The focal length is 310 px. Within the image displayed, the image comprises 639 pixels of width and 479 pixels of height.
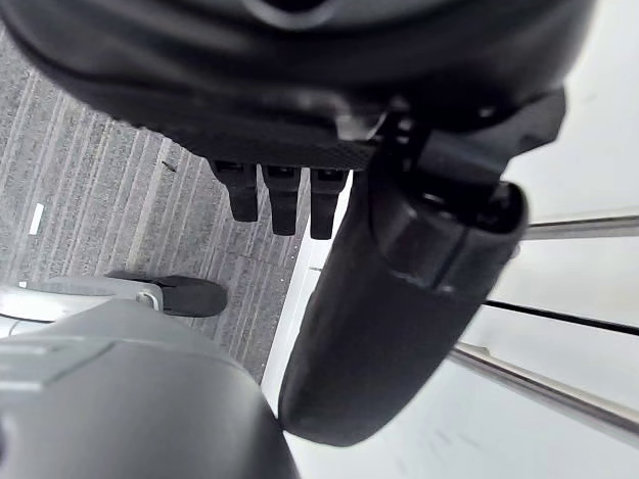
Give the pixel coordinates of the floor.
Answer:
(85, 206)

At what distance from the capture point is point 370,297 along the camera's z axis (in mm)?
61

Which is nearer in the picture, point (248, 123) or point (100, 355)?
point (248, 123)

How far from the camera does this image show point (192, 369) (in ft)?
0.28

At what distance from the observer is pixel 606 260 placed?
0.12 metres

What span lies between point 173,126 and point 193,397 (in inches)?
2.47

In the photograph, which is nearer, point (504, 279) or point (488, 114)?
point (488, 114)

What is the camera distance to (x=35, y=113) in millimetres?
526

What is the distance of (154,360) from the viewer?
0.08 m

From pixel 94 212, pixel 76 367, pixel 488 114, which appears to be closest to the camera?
pixel 488 114

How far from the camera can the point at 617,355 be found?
4.40 inches

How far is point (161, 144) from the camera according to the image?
22.53 inches

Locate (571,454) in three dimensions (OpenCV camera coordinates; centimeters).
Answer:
(10.0, 8.5, 11.6)

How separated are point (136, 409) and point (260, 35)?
7.5 centimetres

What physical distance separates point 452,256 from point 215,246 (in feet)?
2.00

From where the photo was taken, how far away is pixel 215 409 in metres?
0.08

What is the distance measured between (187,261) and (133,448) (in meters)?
0.58

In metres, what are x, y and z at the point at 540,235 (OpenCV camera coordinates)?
(0.114, -0.002, 0.156)
